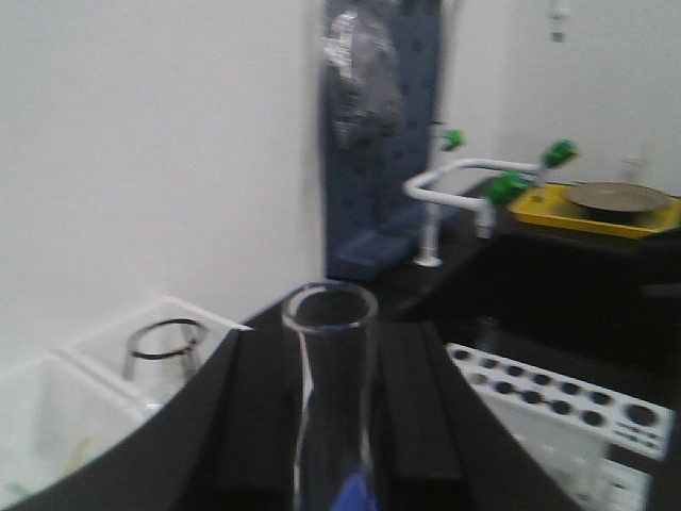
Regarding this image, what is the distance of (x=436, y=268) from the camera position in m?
1.04

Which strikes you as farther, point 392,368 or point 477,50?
point 477,50

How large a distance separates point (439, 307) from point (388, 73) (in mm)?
439

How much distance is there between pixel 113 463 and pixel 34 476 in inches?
24.58

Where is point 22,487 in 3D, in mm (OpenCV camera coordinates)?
(-325, 272, 557)

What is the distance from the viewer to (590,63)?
1.41m

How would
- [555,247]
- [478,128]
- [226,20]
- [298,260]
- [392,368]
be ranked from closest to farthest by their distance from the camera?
[392,368]
[226,20]
[298,260]
[555,247]
[478,128]

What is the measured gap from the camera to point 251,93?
0.80m

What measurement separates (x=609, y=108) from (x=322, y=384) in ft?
5.14

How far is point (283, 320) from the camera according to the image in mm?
107

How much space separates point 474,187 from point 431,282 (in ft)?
2.23

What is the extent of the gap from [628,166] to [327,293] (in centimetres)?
157.0

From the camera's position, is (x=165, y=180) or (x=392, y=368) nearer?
(x=392, y=368)

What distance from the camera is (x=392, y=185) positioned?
113.0cm

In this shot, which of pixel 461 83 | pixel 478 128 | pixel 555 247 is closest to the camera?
pixel 555 247

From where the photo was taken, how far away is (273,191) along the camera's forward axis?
2.903 feet

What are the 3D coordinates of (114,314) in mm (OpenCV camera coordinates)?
(-281, 109, 690)

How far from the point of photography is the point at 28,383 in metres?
0.60

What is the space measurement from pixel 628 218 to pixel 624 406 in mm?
775

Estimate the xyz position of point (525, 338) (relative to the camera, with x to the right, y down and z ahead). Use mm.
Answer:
(431, 232, 1145)

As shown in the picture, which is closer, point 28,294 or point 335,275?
point 28,294

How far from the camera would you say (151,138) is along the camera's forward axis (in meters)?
0.68

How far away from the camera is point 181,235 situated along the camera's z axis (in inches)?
29.49
